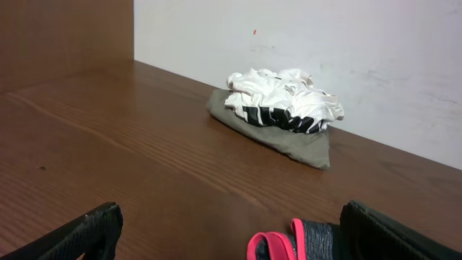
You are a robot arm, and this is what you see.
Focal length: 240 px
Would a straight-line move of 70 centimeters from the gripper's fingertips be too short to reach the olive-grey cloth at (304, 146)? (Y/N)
N
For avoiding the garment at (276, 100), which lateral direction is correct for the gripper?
Left
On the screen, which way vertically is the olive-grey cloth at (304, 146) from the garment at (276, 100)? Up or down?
Down
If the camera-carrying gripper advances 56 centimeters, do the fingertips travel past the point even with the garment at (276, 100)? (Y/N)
Y
